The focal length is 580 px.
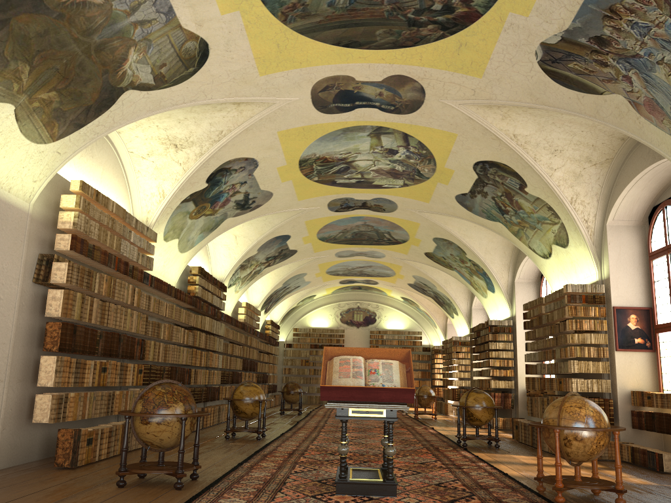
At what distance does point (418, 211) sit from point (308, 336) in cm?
1986

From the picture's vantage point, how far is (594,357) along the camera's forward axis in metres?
13.8

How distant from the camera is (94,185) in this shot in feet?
39.3

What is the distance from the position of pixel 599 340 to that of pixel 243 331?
645 inches

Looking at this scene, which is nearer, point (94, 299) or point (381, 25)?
point (381, 25)

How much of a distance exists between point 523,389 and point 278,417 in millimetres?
9453

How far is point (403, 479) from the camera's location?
896 centimetres

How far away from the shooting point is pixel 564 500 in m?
7.58

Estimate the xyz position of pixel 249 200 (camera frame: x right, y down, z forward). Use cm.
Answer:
(-254, -185, 1725)

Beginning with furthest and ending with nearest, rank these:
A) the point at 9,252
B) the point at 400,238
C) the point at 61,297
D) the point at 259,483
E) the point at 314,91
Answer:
1. the point at 400,238
2. the point at 314,91
3. the point at 61,297
4. the point at 9,252
5. the point at 259,483

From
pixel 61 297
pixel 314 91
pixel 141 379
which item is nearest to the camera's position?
pixel 61 297

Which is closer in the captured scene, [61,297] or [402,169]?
[61,297]

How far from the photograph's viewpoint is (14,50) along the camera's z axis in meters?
7.61

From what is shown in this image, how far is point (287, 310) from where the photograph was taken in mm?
36972

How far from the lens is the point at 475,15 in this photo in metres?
9.33

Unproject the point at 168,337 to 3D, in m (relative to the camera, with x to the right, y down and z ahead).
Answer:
(-4.27, 1.91, 14.88)

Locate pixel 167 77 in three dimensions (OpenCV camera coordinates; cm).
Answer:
(-292, -322, 1009)

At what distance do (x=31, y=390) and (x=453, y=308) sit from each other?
2339 cm

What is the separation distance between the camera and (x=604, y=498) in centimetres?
806

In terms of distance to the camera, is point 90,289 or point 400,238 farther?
point 400,238

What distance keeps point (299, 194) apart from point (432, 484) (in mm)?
11413

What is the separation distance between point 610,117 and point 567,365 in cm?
590

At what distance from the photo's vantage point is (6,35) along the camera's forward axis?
7.35 m
